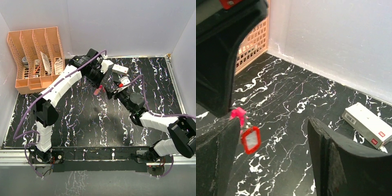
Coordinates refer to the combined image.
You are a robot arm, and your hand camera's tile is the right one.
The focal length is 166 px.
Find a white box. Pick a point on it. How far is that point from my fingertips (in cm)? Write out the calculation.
Where the fingertips would meet: at (273, 121), depth ~ 14.9 cm
White box: at (368, 125), depth ~ 38.5 cm
Ahead = object depth - fingertip depth = 38.5 - 14.9 = 23.6 cm
Right of the fingertips ~ 20.9 cm
Down from the fingertips ~ 3.8 cm
Straight-line distance = sqrt(ahead**2 + right**2 + down**2) = sqrt(23.6**2 + 20.9**2 + 3.8**2) = 31.8 cm
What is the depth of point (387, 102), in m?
0.502
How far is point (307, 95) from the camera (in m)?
0.495
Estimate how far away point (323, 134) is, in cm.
10.0
